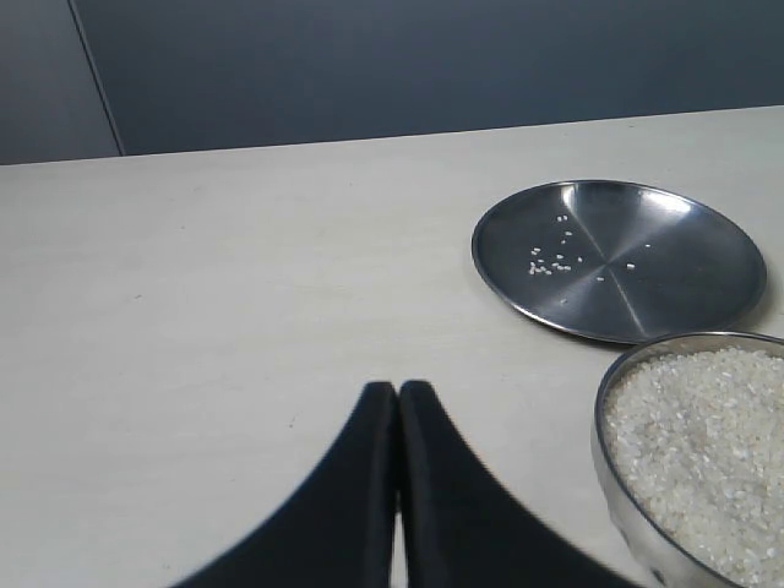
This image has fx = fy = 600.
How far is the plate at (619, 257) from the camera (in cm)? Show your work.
True size ≈ 20.1 cm
Edge pixels: (474, 262), (765, 262)
Size in pixels = 765 - 474 = 291 px
Distance from the camera = focal length × true size / size in pixels = 600 × 20.1 / 291 = 41.4 cm
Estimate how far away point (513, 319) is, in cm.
40.9
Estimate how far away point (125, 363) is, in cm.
38.9
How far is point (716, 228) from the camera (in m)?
0.464
